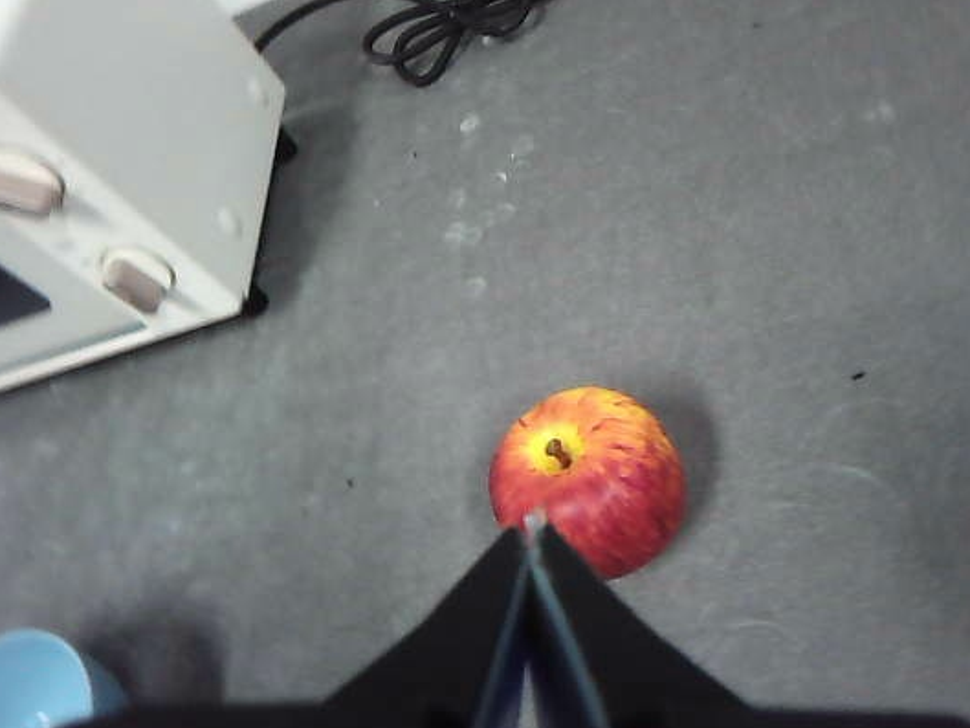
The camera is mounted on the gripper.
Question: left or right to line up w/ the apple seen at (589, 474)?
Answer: Right, as far as I can tell.

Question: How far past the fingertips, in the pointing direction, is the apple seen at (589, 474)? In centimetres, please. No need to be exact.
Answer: 15 centimetres from the fingertips.

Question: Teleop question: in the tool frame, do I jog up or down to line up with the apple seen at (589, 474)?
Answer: The gripper should go down.

